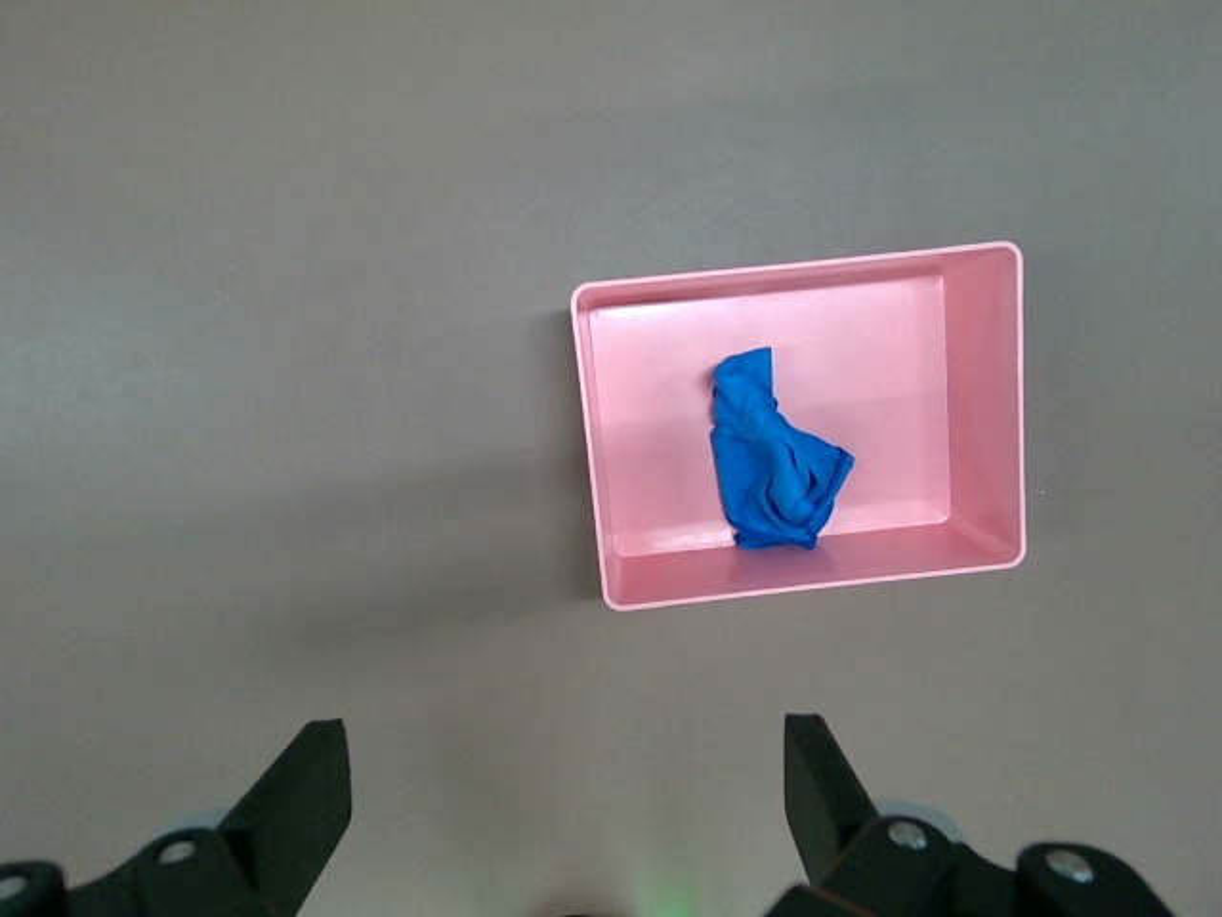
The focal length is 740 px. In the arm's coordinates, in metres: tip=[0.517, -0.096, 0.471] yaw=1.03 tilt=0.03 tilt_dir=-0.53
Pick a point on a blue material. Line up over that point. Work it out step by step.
Blue material: pixel (783, 476)
Spot straight below the gripper: (595, 467)
Error right in the image ~ 0.142 m
Error up in the image ~ -0.013 m
Image right, in the arm's axes = (cos(yaw), sin(yaw)) = (cos(1.03), sin(1.03)) = (0.515, 0.857)
Image up, in the arm's axes = (-sin(yaw), cos(yaw)) = (-0.857, 0.515)
Move = error right * image right + error up * image up = 0.142 * (0.515, 0.857) + (-0.013) * (-0.857, 0.515) = (0.084, 0.115) m
Target = tip + move = (0.517, -0.096) + (0.084, 0.115) = (0.601, 0.019) m
Distance to move = sqrt(0.084**2 + 0.115**2) = 0.142 m
Lined up to begin with (within 0.02 m)? 0.142 >= 0.02, so no
